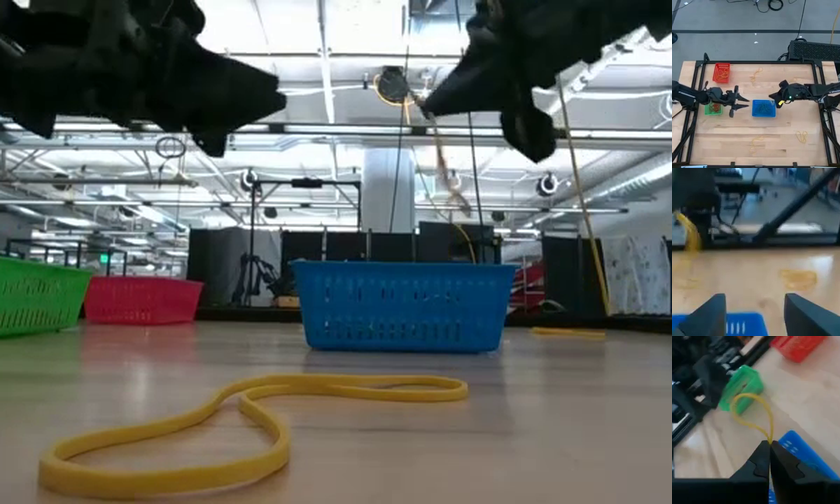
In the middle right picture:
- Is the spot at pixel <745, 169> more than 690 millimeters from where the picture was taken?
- yes
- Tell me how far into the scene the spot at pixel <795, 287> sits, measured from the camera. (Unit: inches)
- 19.1 inches
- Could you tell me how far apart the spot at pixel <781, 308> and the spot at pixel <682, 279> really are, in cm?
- 19.3 centimeters
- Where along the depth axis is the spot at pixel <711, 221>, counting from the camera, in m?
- 0.611 meters
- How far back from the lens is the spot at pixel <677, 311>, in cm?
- 39.4 centimeters
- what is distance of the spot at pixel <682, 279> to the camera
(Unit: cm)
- 48.4 centimeters
